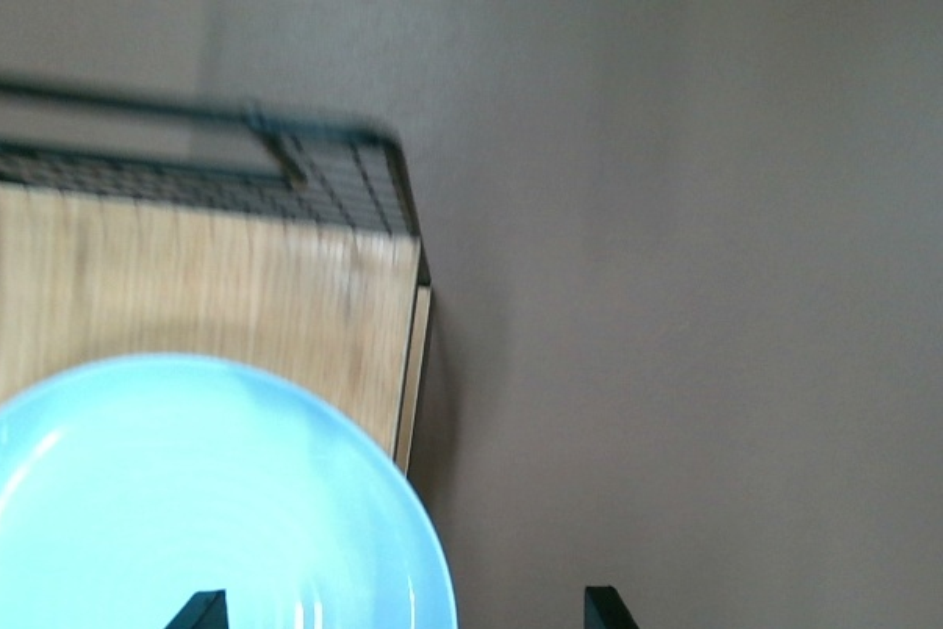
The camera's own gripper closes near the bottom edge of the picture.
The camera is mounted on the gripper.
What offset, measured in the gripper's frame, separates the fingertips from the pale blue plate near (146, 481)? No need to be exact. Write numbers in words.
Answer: left ninety-two millimetres, up nineteen millimetres, forward forty-six millimetres
